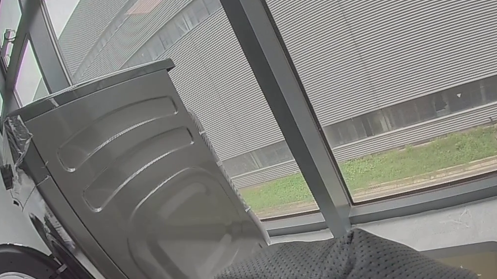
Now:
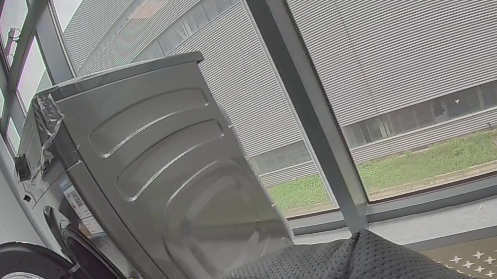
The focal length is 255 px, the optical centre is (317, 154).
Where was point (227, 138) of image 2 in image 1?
[198, 144]
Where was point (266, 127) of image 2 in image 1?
[250, 127]
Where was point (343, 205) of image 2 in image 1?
[323, 207]
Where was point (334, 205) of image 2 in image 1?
[315, 206]
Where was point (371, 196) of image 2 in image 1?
[357, 196]
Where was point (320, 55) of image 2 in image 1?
[300, 56]
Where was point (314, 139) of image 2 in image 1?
[292, 140]
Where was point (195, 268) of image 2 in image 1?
[160, 274]
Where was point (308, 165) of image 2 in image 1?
[291, 165]
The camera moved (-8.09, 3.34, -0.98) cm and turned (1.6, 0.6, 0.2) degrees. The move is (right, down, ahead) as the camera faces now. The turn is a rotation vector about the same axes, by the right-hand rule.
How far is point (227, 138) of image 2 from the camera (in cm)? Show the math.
Match in image 1: (198, 144)
Lens distortion: too large to triangulate
Estimated depth ≈ 60.6 cm
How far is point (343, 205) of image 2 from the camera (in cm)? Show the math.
Match in image 1: (323, 207)
Lens distortion: small
Corrected for the turn = (323, 207) rotated by (-1.6, -0.6, -0.2) degrees = (321, 214)
Shift in x = 321 - 343 = -22 px
Pixels from centre = 321 - 317 = 4 px
Depth = (focal length × move right - pixels from centre × move ahead) / shift = (255 × (-8.09) - 4 × (-0.98)) / (-22) = (-2062.95 - (-3.92)) / (-22) = -2059.03 / (-22) = 93.6 cm
